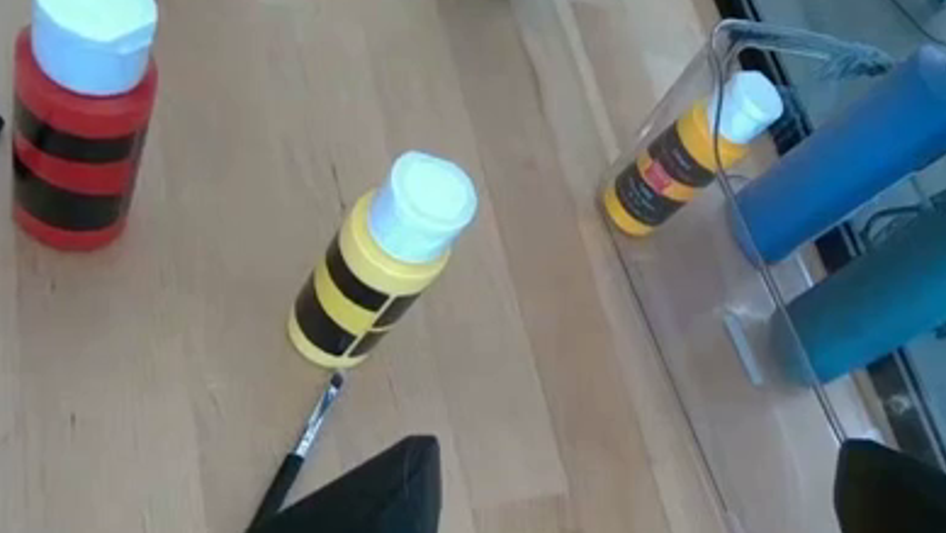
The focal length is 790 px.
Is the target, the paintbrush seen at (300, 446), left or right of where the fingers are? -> From what I can see, left.
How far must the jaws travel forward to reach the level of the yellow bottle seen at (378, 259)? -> Estimated 13.6 centimeters.
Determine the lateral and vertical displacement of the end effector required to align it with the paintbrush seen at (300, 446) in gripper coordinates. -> Shift 10.5 centimeters left and 7.6 centimeters down.
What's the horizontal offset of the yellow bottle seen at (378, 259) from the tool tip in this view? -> From here, 7.0 centimeters left.
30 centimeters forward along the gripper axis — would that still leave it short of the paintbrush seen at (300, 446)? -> No
